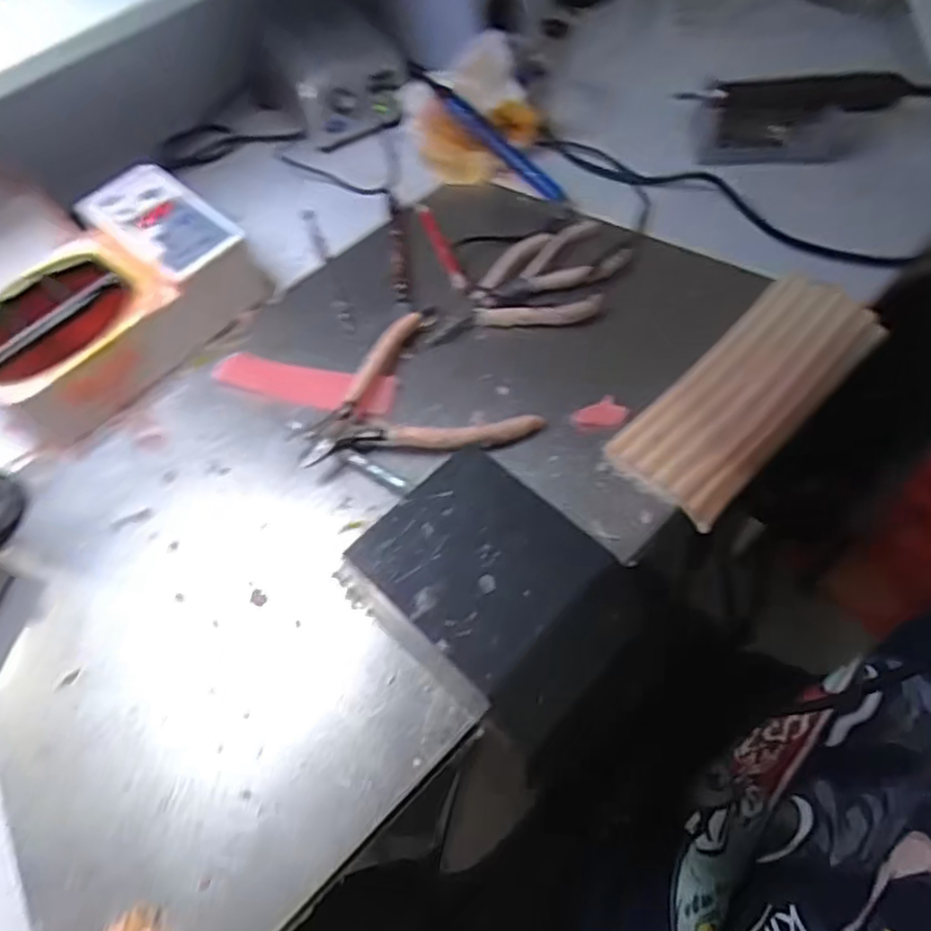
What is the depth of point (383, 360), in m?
0.45
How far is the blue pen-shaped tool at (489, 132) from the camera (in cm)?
56.2
